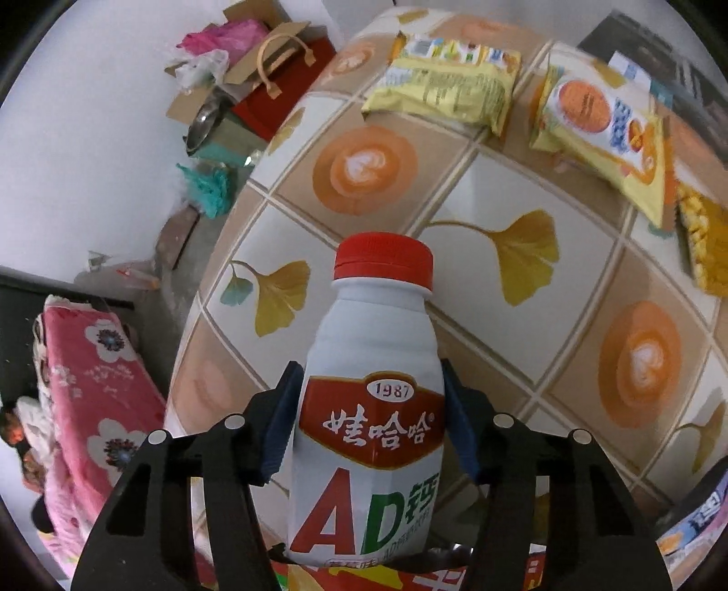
<question>From the camera, how far is the spot at (373,495)? Roughly is fine. Write numbers in words.</question>
<answer>six centimetres</answer>
<question>camera to the spot at (513,236) distance pls
Roughly is fine. Write numbers in words.</question>
<answer>eleven centimetres</answer>
<question>Is the spot at (270,187) at a shallower depth than the spot at (496,112)? Write 1 for yes and 0 for no.</question>
<answer>0</answer>
<question>If I'm looking through this camera, how far away is the spot at (169,166)? Roughly is fine. Write numbers in words.</question>
<answer>eighty-four centimetres</answer>
<question>What's the camera depth reading for the spot at (178,180)? Roughly is fine. Write numbers in words.</question>
<answer>ninety-three centimetres</answer>
<question>The spot at (373,131) — depth? Roughly is fine. Write numbers in words.</question>
<answer>fourteen centimetres</answer>
